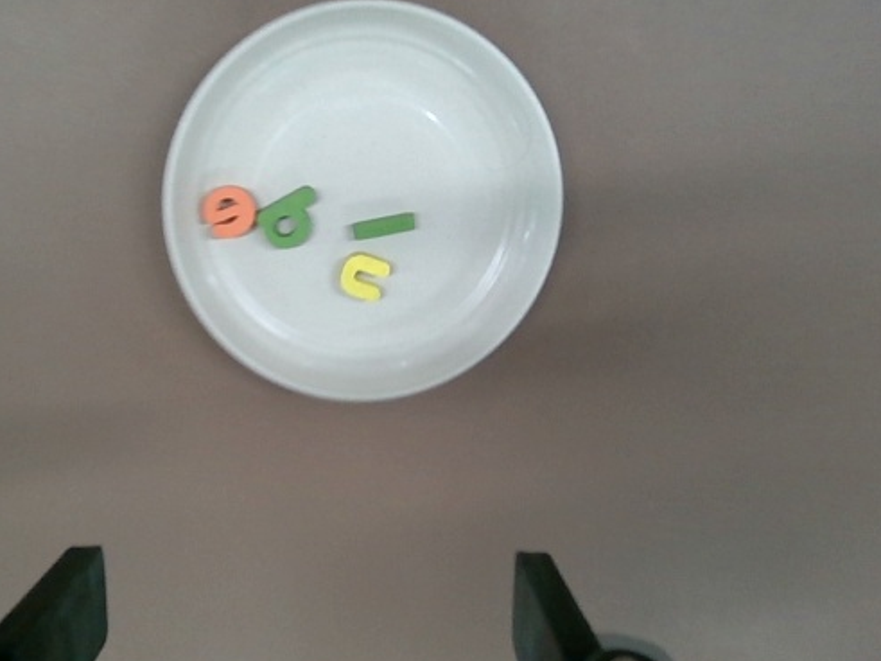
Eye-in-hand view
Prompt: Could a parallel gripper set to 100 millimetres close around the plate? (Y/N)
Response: N.

